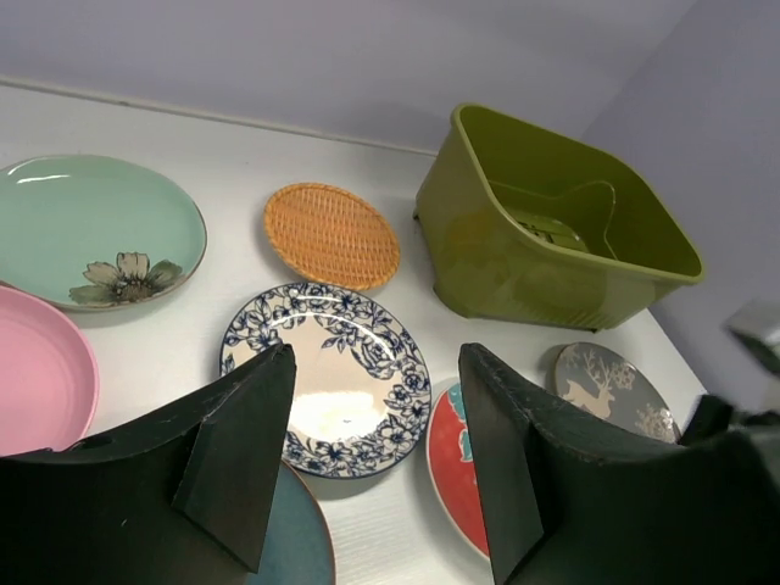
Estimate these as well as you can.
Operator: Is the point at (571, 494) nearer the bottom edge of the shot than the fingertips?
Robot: Yep.
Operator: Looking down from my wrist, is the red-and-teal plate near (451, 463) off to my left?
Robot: Nope.
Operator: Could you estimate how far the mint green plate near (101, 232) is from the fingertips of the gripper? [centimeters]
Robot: 42.1 centimeters.
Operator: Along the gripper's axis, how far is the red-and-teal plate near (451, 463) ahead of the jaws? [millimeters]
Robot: 88 millimeters.
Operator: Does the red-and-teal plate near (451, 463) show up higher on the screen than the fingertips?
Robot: Nope.
